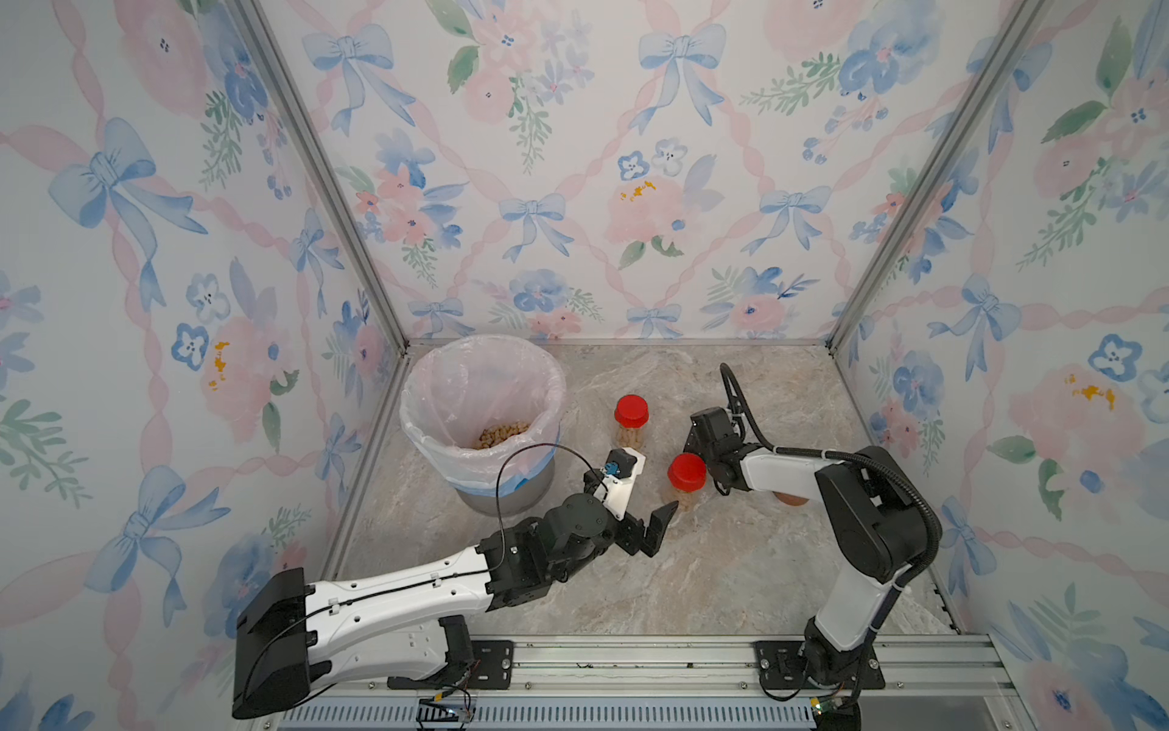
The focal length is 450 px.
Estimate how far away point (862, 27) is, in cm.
74.0
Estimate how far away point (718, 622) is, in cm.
80.6
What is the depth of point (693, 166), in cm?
91.4
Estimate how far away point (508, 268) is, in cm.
108.8
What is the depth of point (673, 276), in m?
1.107
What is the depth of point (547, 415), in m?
0.737
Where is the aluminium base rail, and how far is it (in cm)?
(572, 668), 77.0 cm
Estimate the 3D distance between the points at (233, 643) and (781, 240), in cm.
127.0
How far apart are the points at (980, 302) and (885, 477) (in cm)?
51.6
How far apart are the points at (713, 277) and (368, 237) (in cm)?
81.2
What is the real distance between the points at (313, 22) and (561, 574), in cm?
92.5
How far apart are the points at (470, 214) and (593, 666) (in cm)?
91.6
